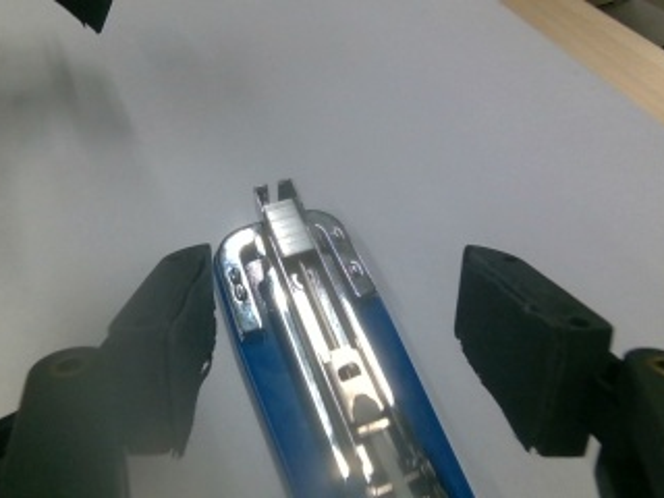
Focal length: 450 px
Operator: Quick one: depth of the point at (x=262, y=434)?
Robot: 15 centimeters
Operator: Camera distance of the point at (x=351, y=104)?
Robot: 26 centimeters
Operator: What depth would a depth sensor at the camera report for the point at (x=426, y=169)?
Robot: 23 centimeters
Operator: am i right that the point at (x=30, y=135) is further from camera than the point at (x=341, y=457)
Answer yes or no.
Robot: yes
